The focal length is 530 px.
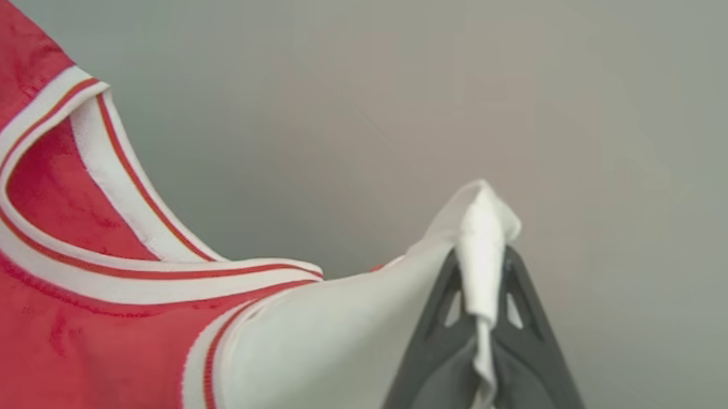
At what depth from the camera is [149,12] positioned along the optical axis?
1.570ft

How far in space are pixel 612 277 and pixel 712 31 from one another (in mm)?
177

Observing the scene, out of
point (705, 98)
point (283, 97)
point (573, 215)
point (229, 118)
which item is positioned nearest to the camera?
point (705, 98)

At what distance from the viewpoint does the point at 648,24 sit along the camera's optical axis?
266mm

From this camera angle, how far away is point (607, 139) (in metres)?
0.309

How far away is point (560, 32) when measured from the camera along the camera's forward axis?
0.295 meters

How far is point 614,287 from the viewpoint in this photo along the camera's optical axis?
353mm

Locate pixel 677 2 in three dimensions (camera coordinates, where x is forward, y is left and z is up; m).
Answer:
(0.253, -0.164, 0.108)

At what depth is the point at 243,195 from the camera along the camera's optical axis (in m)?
0.534

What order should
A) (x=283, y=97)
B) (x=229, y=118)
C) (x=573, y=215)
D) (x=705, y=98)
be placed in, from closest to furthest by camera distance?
(x=705, y=98), (x=573, y=215), (x=283, y=97), (x=229, y=118)

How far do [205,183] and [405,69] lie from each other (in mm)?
271

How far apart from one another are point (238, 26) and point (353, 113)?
113mm

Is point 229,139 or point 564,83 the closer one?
point 564,83

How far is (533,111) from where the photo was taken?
0.328 m

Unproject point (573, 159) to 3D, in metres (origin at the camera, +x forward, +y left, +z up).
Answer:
(0.329, -0.137, 0.030)

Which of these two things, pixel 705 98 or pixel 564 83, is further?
pixel 564 83

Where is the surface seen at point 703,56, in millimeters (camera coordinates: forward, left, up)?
(257, -183, 81)

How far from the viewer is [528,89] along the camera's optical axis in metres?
0.323

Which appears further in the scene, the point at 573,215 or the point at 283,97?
the point at 283,97

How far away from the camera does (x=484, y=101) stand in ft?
1.130

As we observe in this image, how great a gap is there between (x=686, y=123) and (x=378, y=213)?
0.248m

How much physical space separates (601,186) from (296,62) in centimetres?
24.4

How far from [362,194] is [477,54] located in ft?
0.538
